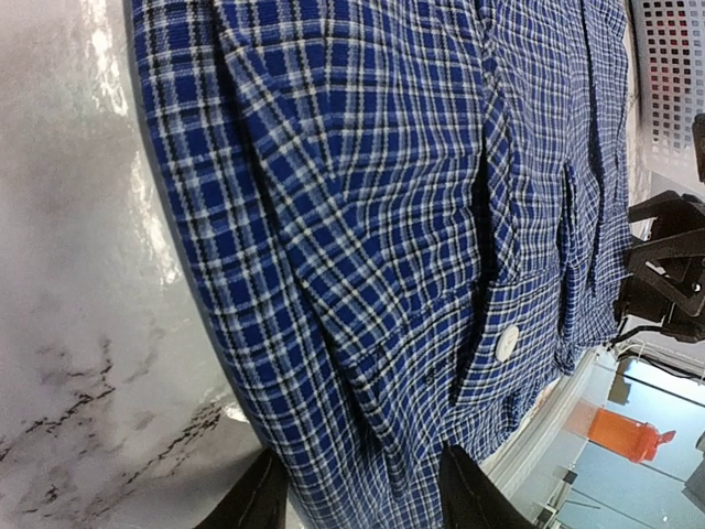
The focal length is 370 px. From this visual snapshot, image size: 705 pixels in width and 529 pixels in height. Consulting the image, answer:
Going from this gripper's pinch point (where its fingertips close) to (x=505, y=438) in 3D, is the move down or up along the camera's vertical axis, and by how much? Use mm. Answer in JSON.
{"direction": "down", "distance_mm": 39}

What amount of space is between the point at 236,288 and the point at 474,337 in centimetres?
7.7

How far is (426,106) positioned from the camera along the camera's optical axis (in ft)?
0.271

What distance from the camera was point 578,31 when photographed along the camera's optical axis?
0.137 metres

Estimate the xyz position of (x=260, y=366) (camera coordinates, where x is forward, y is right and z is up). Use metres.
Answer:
(0.072, -0.020, -0.019)

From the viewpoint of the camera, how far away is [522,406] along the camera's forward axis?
184 mm

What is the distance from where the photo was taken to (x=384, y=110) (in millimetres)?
72

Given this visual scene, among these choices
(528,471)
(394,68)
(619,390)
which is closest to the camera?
(394,68)

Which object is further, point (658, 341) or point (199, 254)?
point (658, 341)

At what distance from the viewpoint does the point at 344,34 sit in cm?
6.0

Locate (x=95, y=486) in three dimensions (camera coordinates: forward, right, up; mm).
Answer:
(61, -61, -50)

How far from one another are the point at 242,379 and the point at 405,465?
0.208 ft

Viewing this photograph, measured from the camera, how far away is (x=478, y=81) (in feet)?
0.293

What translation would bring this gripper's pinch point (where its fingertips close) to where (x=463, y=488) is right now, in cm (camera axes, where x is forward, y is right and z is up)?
(-2.4, 2.2, 0.6)

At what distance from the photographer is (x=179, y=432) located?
7.4cm

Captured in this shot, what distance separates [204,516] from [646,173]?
59.3 centimetres

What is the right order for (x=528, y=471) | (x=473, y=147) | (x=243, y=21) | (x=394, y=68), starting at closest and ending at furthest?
(x=243, y=21)
(x=394, y=68)
(x=473, y=147)
(x=528, y=471)

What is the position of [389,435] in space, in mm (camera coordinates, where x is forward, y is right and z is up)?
(93, 8, -44)

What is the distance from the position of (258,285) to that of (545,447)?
0.394 m

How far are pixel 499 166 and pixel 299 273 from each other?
0.065 metres

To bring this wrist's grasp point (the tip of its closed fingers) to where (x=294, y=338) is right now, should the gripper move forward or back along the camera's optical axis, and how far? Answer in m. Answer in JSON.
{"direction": "back", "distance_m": 0.018}

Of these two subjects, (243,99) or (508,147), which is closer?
(243,99)

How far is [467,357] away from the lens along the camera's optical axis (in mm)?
114

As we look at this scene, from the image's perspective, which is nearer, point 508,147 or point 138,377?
point 138,377

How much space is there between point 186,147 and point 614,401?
307.9cm

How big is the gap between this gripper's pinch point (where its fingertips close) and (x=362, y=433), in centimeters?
1.0

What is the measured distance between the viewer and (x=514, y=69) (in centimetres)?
10.0
